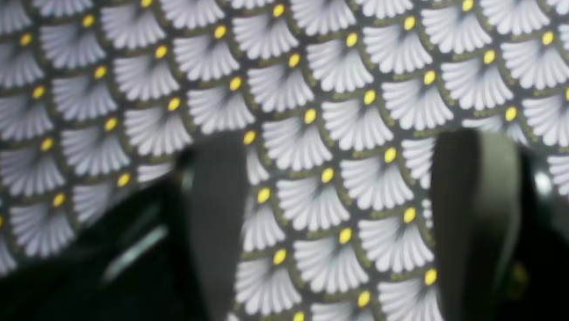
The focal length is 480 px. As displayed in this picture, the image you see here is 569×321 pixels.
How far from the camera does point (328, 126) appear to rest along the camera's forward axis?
20.7 centimetres

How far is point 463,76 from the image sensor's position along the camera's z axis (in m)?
0.202

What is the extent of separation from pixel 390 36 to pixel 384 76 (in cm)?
1.9

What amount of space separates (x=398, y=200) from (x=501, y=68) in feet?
0.243

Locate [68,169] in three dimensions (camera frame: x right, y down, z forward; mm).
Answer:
(-91, 4, 218)

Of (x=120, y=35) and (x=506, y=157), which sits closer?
(x=506, y=157)

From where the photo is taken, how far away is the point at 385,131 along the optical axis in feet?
0.664

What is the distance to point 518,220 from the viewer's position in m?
0.077

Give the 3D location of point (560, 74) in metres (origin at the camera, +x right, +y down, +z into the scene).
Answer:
(0.120, -0.038, 0.196)

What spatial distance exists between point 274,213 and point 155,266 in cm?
11.8

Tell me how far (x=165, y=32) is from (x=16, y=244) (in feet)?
0.363

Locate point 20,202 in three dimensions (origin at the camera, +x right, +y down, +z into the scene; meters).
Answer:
(-0.111, 0.019, 0.217)

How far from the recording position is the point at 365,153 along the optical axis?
20.2cm

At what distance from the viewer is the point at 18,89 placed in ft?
0.757

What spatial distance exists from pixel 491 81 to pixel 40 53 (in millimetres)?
201

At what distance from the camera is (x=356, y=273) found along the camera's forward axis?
190 millimetres

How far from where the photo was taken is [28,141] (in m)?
0.224

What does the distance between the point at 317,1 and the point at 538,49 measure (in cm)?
10.0

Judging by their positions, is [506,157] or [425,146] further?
[425,146]

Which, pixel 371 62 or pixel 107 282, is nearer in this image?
pixel 107 282

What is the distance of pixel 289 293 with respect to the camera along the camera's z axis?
7.58 inches
